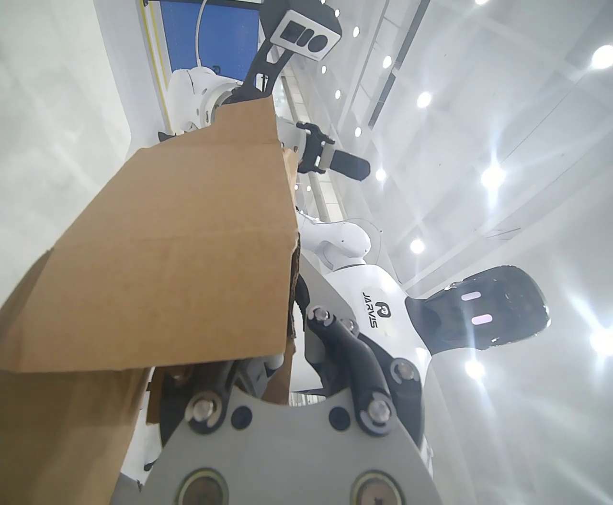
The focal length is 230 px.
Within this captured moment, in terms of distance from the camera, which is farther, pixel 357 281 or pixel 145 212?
pixel 357 281

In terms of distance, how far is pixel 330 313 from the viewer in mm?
89

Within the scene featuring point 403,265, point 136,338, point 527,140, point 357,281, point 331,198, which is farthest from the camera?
point 331,198

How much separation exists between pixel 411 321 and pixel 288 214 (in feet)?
1.64

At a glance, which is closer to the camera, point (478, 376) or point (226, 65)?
point (226, 65)

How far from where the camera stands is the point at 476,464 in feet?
10.99

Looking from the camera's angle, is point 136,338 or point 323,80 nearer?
point 136,338

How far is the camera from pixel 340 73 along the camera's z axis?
228.39 inches

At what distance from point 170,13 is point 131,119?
1.23 meters

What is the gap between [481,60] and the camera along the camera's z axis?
3.06m

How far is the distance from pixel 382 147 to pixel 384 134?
0.914 feet

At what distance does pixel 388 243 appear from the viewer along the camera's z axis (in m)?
5.19

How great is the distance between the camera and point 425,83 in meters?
3.98

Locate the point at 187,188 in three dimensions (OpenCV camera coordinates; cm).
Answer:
(-3.8, -2.4, 8.1)

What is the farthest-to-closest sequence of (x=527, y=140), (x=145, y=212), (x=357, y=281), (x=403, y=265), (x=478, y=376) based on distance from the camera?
(x=403, y=265)
(x=478, y=376)
(x=527, y=140)
(x=357, y=281)
(x=145, y=212)

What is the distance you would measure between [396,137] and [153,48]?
4.49m

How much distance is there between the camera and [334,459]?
0.05m

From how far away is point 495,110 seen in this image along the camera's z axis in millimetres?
3097

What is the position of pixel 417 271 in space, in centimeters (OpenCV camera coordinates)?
(255.8, 29.5, 463.7)

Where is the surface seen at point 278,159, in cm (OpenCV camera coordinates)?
(-0.6, -4.1, 9.5)

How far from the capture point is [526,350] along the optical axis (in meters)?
2.82

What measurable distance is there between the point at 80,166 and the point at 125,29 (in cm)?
227.6

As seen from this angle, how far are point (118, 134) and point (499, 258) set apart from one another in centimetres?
473.8
